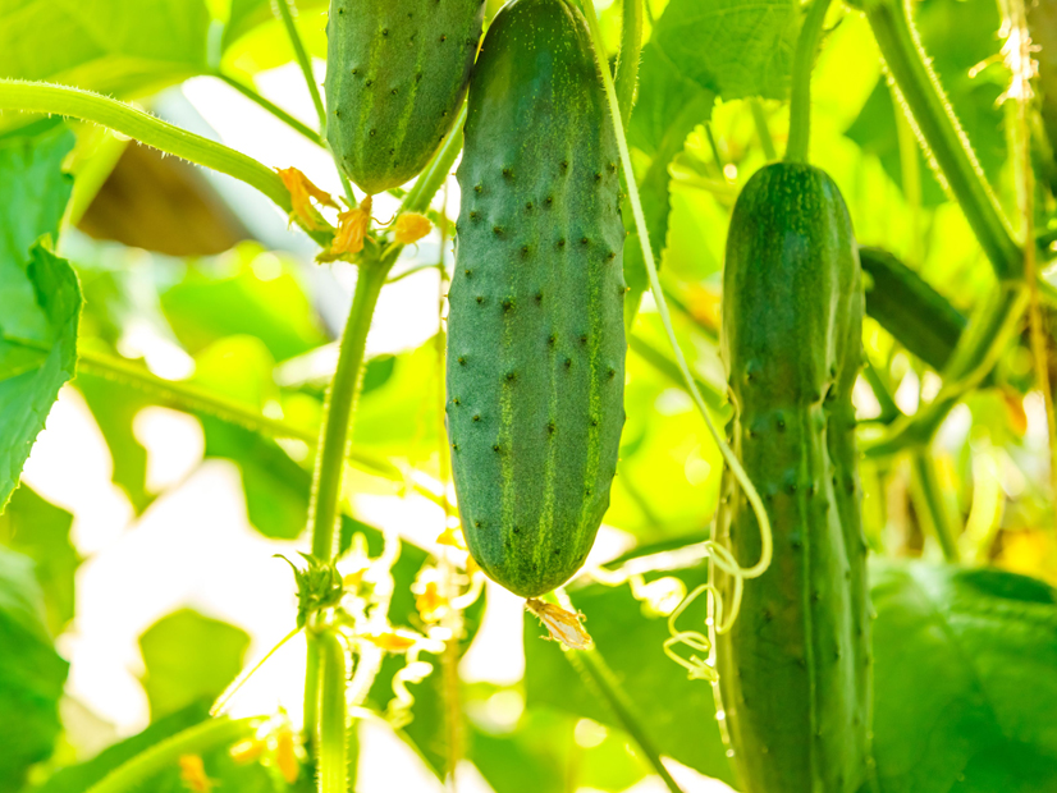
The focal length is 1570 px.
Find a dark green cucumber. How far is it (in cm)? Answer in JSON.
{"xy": [911, 308], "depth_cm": 49.6}
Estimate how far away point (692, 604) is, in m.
0.528
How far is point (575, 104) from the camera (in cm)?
37.7
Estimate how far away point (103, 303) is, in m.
0.700
